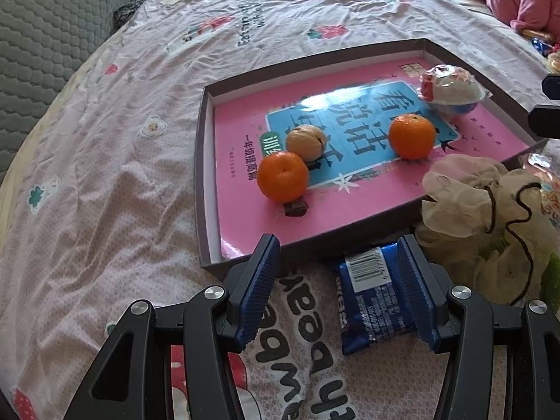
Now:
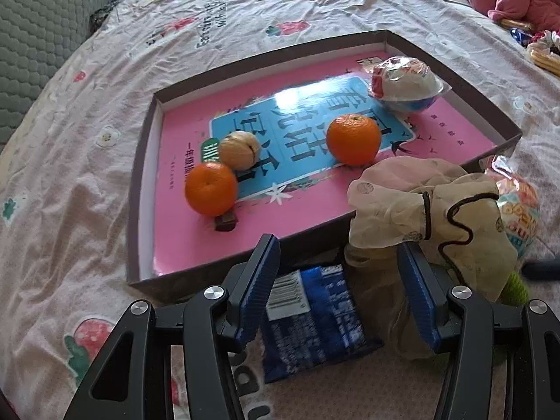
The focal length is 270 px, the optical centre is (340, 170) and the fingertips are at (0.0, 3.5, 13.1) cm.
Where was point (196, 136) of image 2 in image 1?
[253, 129]
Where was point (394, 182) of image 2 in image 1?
[458, 174]
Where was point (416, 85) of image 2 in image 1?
[463, 91]
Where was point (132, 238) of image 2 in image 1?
[201, 223]
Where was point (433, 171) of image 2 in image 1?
[489, 162]
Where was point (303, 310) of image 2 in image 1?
[385, 281]
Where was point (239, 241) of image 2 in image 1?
[313, 225]
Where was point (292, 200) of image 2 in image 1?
[359, 189]
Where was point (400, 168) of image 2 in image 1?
[465, 163]
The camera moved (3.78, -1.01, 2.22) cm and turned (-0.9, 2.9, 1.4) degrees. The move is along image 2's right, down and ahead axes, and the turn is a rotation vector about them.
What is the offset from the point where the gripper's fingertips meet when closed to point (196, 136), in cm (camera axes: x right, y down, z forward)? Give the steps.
Match in image 1: (253, 129)
Lens distortion: too large to triangulate
Estimated depth ~ 23.4 cm
Right of the camera ~ -14.1 cm
Down from the camera ~ -3.4 cm
From the fingertips = (right, down, depth) - fingertips = (-14.1, -3.4, 23.4) - (0.0, 3.5, 13.1) = (-14.1, -6.9, 10.3) cm
Is that point where the fingertips would close? no
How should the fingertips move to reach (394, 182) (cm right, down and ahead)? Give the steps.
Match in image 1: (458, 174)
Lens distortion: too large to triangulate
Estimated depth ~ 13.1 cm
Right of the camera = (x - centre x) * depth / focal length = (394 - 340) * 13.1 / 270 = 2.6 cm
Down from the camera = (y - centre y) * depth / focal length = (182 - 170) * 13.1 / 270 = 0.6 cm
From the fingertips = (right, down, depth) - fingertips = (2.6, 0.6, 13.1) - (0.0, 3.5, 13.1) = (2.6, -2.9, 0.0) cm
Is that point where the fingertips would close? no
